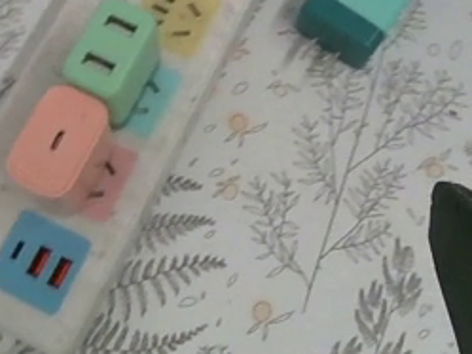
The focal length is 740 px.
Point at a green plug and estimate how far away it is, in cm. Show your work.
Pixel: (110, 46)
Edge pixels: (94, 94), (145, 10)
Apparent size = √((145 − 94)² + (94 − 10)²) = 98 px
True size ≈ 4.0 cm
Depth = focal length × true size / apparent size = 740 × 4.0 / 98 = 30.2 cm
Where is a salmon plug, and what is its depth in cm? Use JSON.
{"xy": [59, 142], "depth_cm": 28.3}
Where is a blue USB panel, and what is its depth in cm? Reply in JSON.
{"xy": [42, 264], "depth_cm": 31.0}
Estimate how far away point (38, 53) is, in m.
0.338
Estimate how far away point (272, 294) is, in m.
0.337
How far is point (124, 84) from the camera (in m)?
0.290
